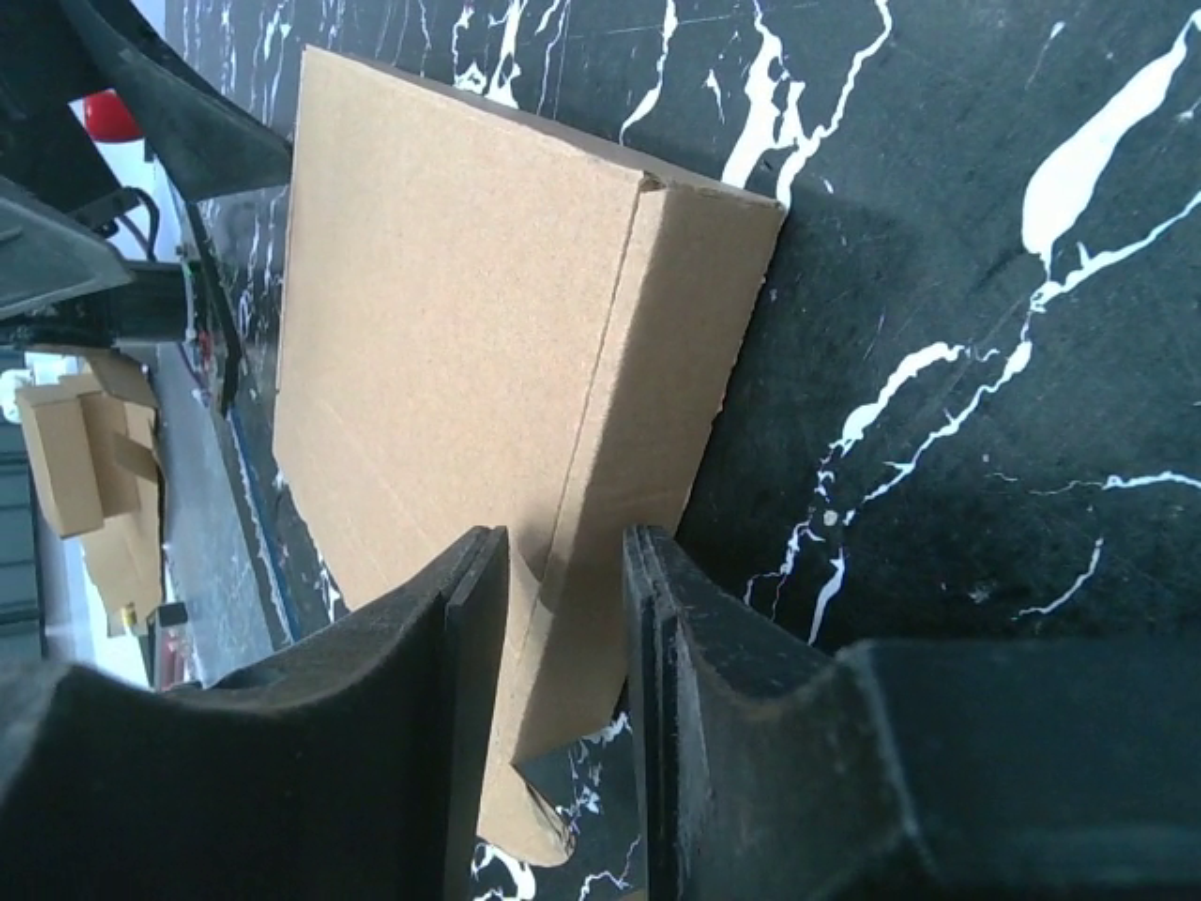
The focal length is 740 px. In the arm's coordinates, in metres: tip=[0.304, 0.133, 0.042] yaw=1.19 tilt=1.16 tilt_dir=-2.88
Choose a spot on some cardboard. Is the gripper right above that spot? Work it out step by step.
Cardboard: at (518, 295)
Spot straight below the gripper: (561, 540)
Gap right in the picture ~ -0.006 m
Gap up in the picture ~ 0.049 m
Picture right, in the arm's axes = (cos(yaw), sin(yaw)) = (cos(1.19), sin(1.19)) = (0.372, 0.928)
Picture up, in the arm's axes = (-sin(yaw), cos(yaw)) = (-0.928, 0.372)
Move = gap right * picture right + gap up * picture up = -0.006 * (0.372, 0.928) + 0.049 * (-0.928, 0.372) = (-0.048, 0.013) m
New position = tip + move = (0.304, 0.133) + (-0.048, 0.013) = (0.256, 0.146) m
Distance to move = sqrt((-0.048)**2 + 0.013**2) = 0.050 m
Lined up (within 0.02 m)? 0.050 >= 0.02, so no
